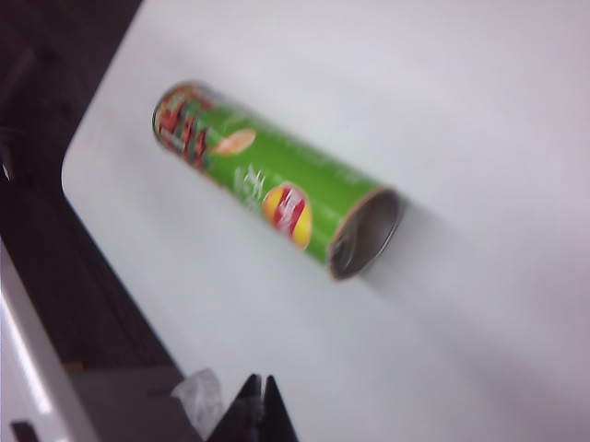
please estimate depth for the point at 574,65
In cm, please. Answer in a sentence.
The depth is 24.9 centimetres.

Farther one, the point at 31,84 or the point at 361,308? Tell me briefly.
Looks like the point at 31,84.

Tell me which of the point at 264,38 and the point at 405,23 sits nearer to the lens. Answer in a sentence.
The point at 405,23 sits closer.

